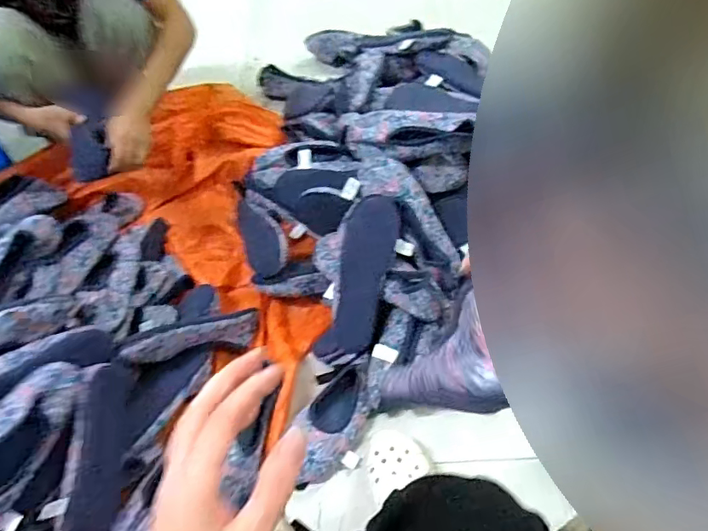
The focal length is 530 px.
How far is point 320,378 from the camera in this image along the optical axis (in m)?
0.92

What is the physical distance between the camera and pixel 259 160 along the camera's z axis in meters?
1.10

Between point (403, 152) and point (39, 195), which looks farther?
point (39, 195)

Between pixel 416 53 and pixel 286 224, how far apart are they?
485 mm

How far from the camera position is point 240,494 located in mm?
778

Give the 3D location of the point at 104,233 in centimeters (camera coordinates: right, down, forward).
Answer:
(-44.1, -5.7, 95.0)

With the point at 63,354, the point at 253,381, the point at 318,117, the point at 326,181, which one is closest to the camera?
the point at 253,381

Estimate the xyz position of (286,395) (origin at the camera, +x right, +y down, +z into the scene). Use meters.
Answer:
(-0.109, 0.210, 0.864)

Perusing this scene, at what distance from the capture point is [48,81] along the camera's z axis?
95.2cm

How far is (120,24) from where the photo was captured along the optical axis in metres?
0.97

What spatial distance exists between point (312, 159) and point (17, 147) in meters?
0.63

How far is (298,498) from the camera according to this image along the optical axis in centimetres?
80.7

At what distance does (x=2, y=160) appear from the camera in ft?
3.60

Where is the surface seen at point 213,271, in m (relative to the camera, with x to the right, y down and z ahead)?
(-0.274, 0.012, 1.042)

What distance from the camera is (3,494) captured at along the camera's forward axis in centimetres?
68.9

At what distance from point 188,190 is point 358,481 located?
0.69m

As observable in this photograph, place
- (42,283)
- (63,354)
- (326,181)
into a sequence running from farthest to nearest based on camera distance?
(326,181) > (42,283) > (63,354)

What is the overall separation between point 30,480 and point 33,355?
0.16 metres

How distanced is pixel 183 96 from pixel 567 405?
989mm

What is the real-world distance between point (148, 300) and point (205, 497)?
720 mm

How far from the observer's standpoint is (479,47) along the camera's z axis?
1251mm

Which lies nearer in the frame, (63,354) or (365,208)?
(63,354)

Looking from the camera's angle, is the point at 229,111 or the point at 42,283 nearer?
the point at 42,283
